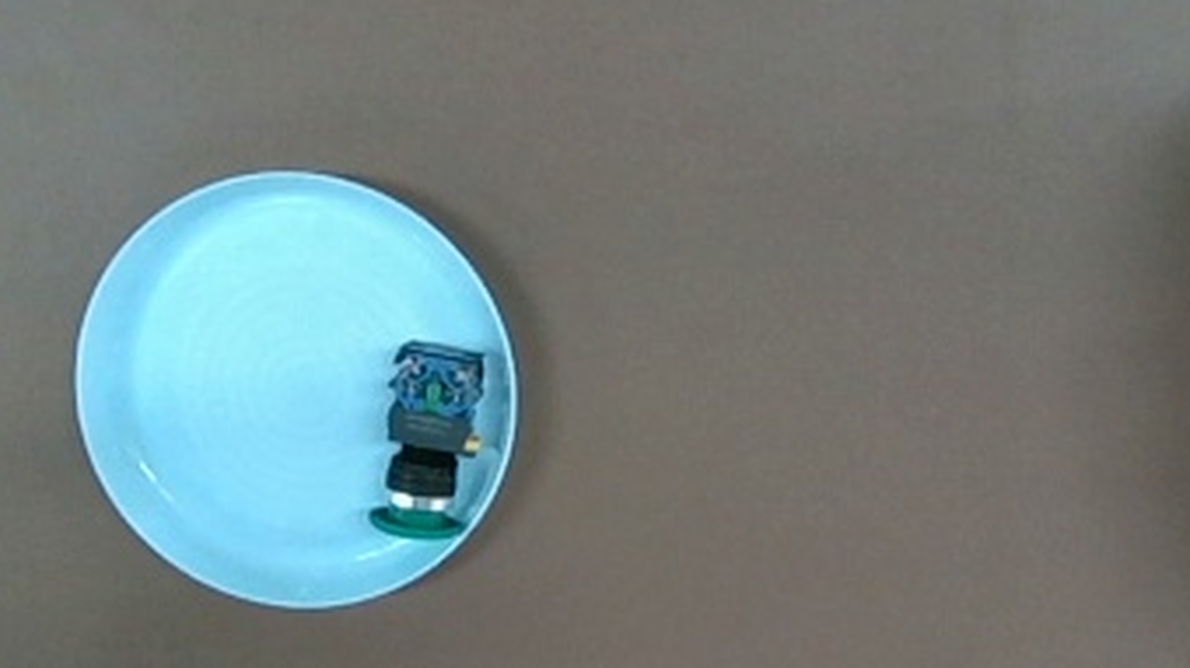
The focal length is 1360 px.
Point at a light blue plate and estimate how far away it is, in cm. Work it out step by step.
Pixel: (246, 330)
Edge pixels: (78, 389), (512, 389)
Apparent size = 512 - 78 = 434 px
Actual size: about 18.1 cm
Distance = focal length * actual size / apparent size = 1360 * 18.1 / 434 = 56.7 cm
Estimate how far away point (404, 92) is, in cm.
55.6
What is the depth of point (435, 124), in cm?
55.8
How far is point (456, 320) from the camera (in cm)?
56.9
